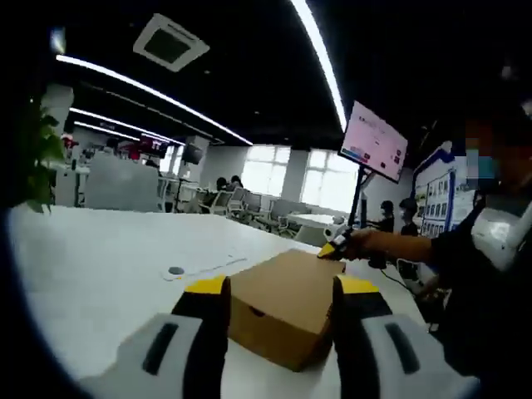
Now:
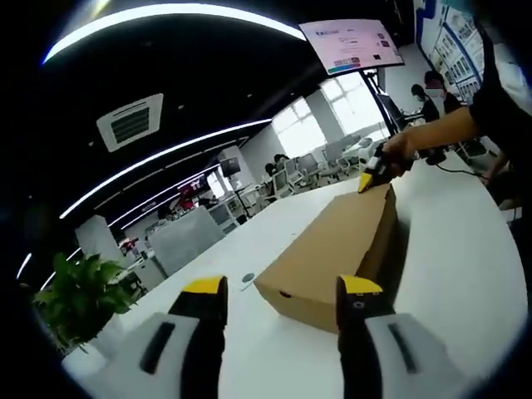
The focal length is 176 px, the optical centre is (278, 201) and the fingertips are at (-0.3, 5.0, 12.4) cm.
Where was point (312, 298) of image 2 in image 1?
[294, 323]
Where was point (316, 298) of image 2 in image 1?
[294, 325]
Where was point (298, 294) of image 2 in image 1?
[278, 317]
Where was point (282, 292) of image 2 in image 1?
[253, 308]
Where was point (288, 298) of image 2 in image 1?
[259, 316]
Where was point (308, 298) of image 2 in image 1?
[289, 323]
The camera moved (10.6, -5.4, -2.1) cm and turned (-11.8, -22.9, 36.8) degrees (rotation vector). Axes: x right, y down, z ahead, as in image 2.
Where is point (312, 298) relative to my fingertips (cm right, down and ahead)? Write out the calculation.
Same point in image 1: (294, 323)
Lens distortion: too large to triangulate
Depth ≈ 16.3 cm
Right of the camera ≈ 3.6 cm
Down from the camera ≈ 10.2 cm
From the fingertips = (right, down, depth) − fingertips = (3.6, 10.2, 16.3) − (-0.3, 5.0, 12.4) = (3.9, 5.2, 3.9) cm
Would the fingertips close on that exact spot? no
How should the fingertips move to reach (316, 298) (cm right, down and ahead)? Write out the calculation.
Same point in image 1: (294, 325)
Lens distortion: too large to triangulate
Depth ≈ 16.1 cm
Right of the camera ≈ 3.9 cm
Down from the camera ≈ 10.1 cm
From the fingertips = (right, down, depth) − fingertips = (3.9, 10.1, 16.1) − (-0.3, 5.0, 12.4) = (4.2, 5.1, 3.7) cm
Would the fingertips close on that exact spot? no
